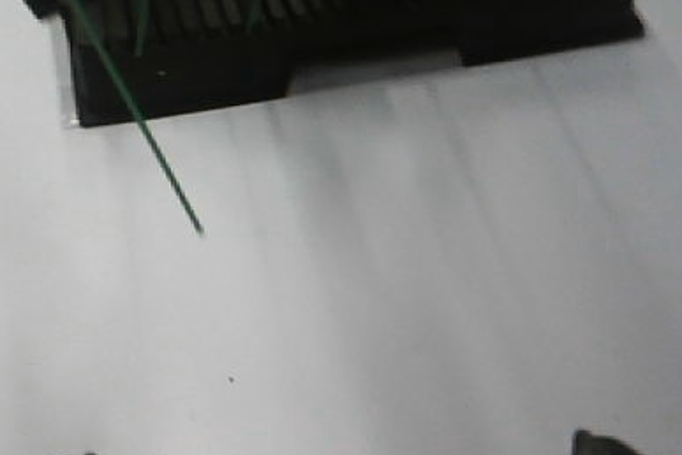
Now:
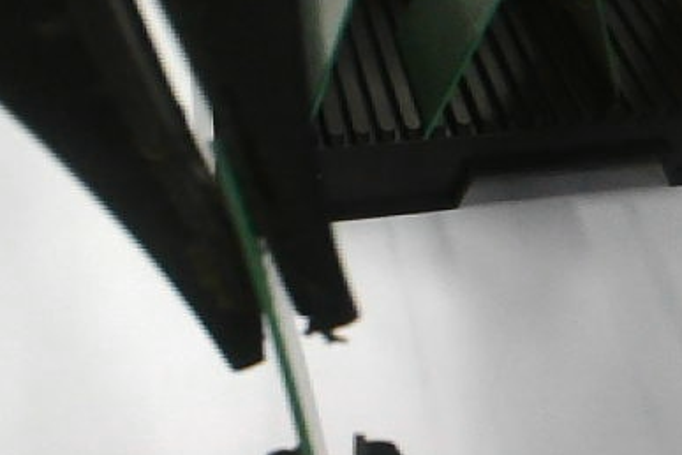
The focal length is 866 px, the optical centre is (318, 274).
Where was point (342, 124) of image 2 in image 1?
[175, 23]
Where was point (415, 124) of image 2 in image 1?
[237, 20]
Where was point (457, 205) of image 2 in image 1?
[284, 95]
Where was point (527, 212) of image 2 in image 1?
[345, 96]
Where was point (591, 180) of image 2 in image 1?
[398, 67]
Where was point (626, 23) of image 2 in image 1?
out of view
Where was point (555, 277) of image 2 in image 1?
[369, 147]
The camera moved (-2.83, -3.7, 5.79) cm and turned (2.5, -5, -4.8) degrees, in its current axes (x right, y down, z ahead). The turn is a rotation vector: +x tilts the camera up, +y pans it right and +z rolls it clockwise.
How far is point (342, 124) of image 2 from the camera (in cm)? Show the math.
Same point in image 1: (175, 23)
Lens distortion: small
Without the rotation = (175, 23) rotated by (-2.5, 5, 4.8) degrees = (272, 58)
Parallax in x = 272 − 342 = -70 px
Pixels from centre = 272 − 318 = -46 px
Depth = (focal length × move right − pixels from centre × move ahead) / parallax = (866 × (-2.83) − (-46) × 5.79) / (-70) = (-2450.78 − (-266.34)) / (-70) = -2184.44 / (-70) = 31.2 cm
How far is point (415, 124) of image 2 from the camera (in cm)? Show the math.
Same point in image 1: (237, 20)
Lens distortion: small
Without the rotation = (237, 20) rotated by (-2.5, 5, 4.8) degrees = (333, 59)
Parallax in x = 333 − 415 = -82 px
Pixels from centre = 333 − 318 = 15 px
Depth = (focal length × move right − pixels from centre × move ahead) / parallax = (866 × (-2.83) − 15 × 5.79) / (-82) = (-2450.78 − 86.85) / (-82) = -2537.63 / (-82) = 30.9 cm
